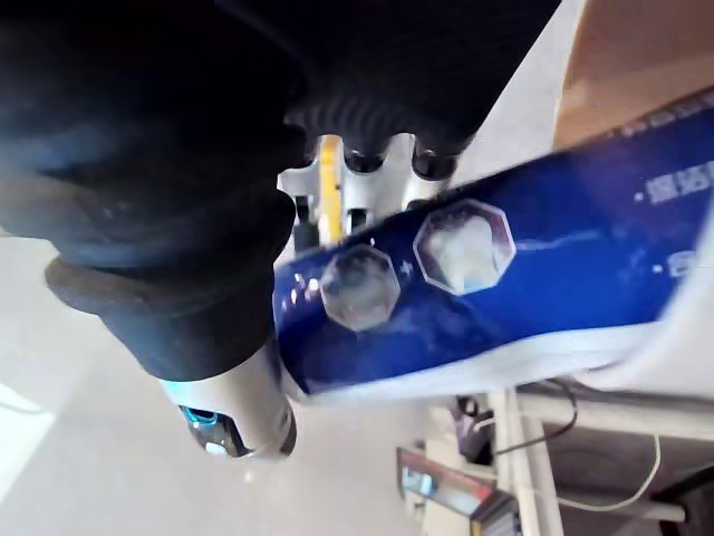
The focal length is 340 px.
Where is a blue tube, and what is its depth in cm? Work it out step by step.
Location: (502, 269)
Endpoints: (480, 179), (539, 335)
Size in the image = sqrt((539 - 480)^2 + (335 - 179)^2) = 167 px
Actual size: about 4.5 cm
Distance = focal length * actual size / size in the image = 340 * 4.5 / 167 = 9.2 cm
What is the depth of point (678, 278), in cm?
7.4
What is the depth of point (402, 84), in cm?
6.3
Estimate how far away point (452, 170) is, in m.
0.122
